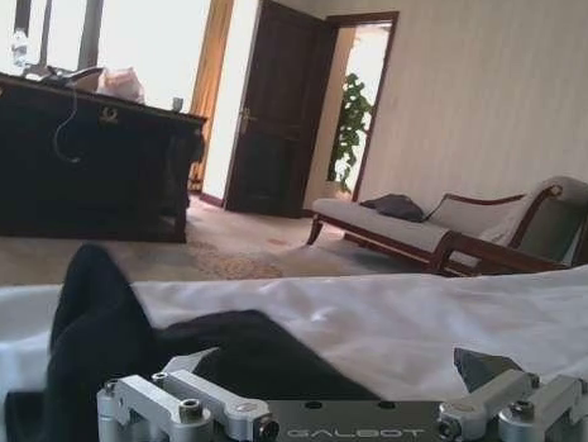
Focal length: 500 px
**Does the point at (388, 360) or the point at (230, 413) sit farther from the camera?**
The point at (388, 360).

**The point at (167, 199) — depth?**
10.6 ft.

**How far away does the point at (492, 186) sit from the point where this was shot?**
11.8 ft.

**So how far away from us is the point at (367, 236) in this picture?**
11.6 ft.

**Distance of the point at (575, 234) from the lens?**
9.8 ft.

